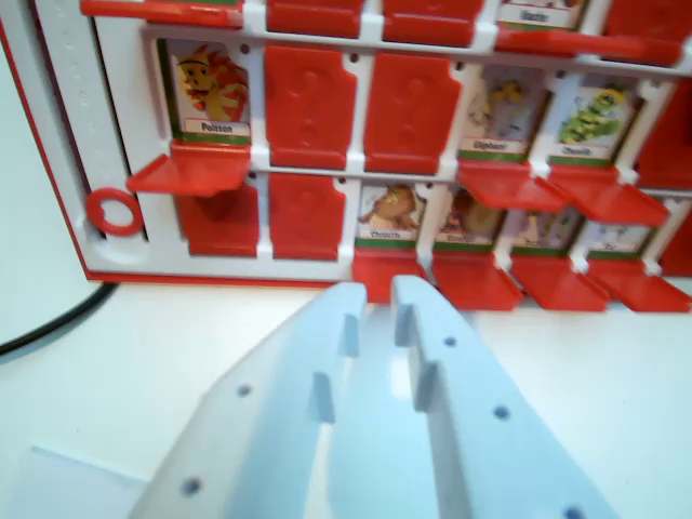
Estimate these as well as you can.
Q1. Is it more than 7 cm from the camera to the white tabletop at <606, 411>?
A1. Yes.

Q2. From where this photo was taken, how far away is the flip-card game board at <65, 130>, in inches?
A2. 4.7 in.

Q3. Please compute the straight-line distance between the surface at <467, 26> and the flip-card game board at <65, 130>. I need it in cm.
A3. 12.5 cm.

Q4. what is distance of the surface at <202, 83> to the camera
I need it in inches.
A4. 4.5 in.

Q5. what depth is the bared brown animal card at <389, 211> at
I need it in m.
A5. 0.143 m.

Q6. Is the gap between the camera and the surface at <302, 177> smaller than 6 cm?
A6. No.

